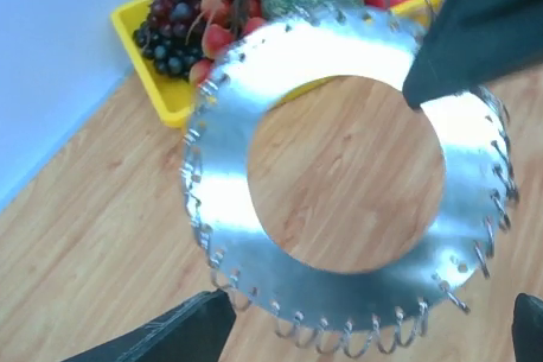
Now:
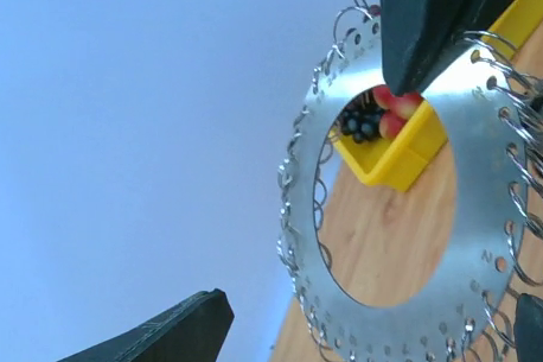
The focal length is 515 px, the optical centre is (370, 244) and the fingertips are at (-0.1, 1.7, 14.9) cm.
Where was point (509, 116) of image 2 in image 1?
[499, 173]
